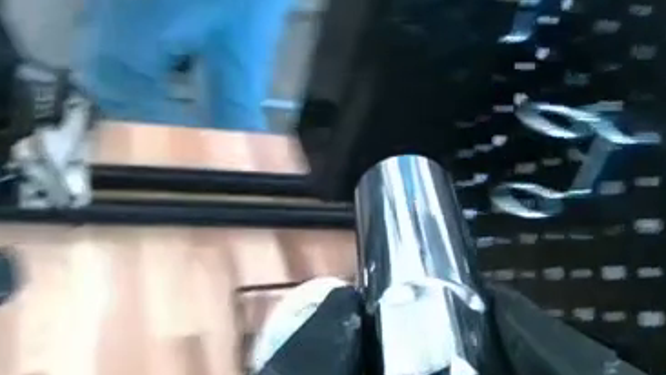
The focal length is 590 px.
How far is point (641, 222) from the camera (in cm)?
22.7
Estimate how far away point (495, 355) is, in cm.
8.8
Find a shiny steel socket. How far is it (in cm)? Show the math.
Position in the image: (419, 275)
Edges: (368, 315), (484, 302)
Span in pixels = √((484 − 368)² + (315 − 302)²) = 117 px
True span ≈ 1.8 cm
Distance = focal length × true span ÷ span in pixels = 590 × 1.8 ÷ 117 = 9.1 cm
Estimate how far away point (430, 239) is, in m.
0.101
